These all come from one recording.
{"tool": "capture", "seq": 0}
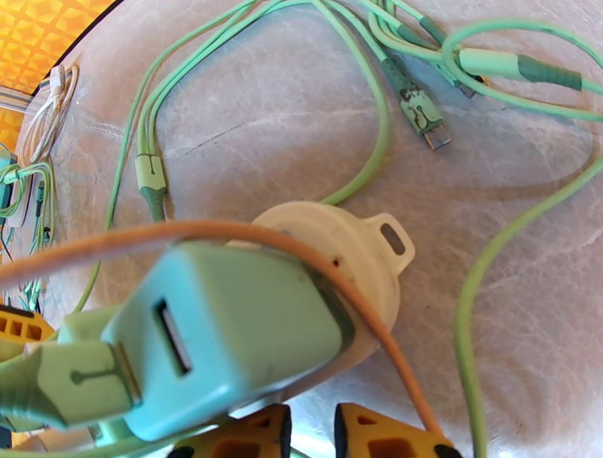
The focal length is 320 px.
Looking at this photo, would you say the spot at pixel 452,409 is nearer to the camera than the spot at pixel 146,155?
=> Yes.
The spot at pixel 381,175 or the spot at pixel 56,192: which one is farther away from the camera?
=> The spot at pixel 56,192.
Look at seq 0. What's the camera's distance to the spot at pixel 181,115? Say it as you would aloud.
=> One hundred forty-eight millimetres.
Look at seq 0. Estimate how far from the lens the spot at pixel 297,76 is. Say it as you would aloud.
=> One hundred twenty-one millimetres.
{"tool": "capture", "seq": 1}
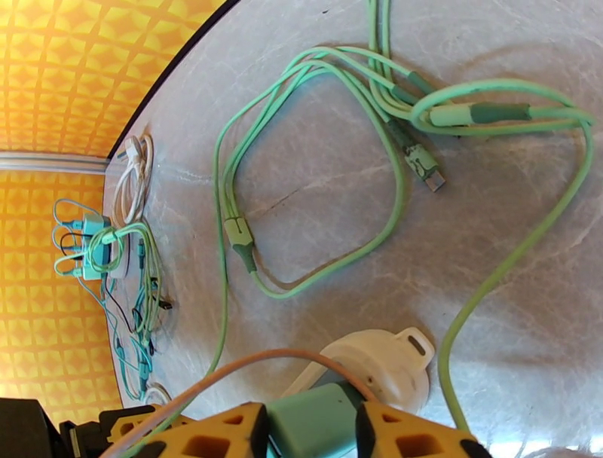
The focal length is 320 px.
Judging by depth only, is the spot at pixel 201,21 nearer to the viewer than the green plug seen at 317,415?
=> No.
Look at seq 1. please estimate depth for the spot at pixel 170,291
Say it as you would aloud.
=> Three hundred eight millimetres.
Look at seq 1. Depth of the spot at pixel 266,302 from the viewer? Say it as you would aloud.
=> Two hundred two millimetres.
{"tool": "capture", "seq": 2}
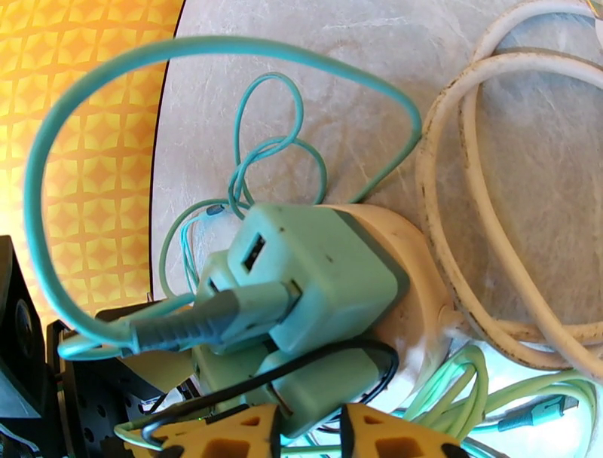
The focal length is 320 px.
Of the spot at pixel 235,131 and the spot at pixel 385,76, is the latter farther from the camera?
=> No.
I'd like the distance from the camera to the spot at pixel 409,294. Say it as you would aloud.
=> One hundred six millimetres.
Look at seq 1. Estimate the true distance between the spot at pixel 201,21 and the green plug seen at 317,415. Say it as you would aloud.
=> Four hundred twenty-five millimetres.
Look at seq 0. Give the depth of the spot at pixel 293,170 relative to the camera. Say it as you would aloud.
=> One hundred twenty millimetres.
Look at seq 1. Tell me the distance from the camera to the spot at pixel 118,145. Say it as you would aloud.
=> Five hundred ninety-three millimetres.
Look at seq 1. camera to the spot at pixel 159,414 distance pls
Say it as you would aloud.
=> One hundred forty-four millimetres.
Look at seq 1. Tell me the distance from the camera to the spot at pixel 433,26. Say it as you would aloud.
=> One hundred twenty-two millimetres.
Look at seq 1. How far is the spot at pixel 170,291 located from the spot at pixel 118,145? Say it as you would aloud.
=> Four hundred ninety-eight millimetres.
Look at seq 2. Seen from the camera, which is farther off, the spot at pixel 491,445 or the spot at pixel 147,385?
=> The spot at pixel 147,385.
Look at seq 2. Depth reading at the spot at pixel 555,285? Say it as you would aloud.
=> Eighty-seven millimetres.
